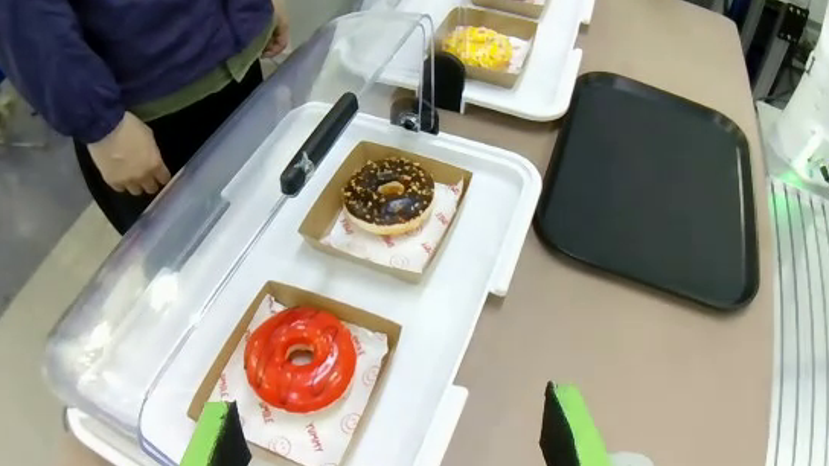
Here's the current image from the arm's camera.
### need width of the red-glazed donut at (294, 387)
89 millimetres

### How wide should I open the fingers to get around the chocolate donut at (389, 194)?
89 millimetres

### please estimate depth for the red-glazed donut at (294, 387)
418 millimetres

### If I'm looking through this camera, how far away is the chocolate donut at (389, 194)?
543 millimetres

